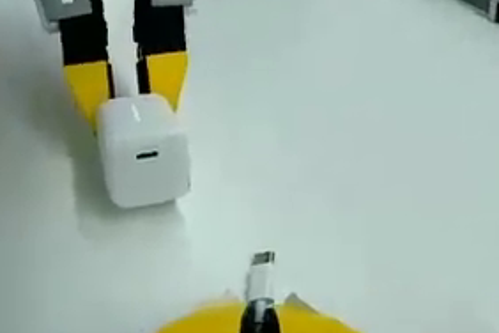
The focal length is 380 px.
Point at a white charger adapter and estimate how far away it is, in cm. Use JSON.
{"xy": [142, 142], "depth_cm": 13.4}
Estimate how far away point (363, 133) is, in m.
0.25
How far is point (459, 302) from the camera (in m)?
0.14
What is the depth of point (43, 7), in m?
0.15
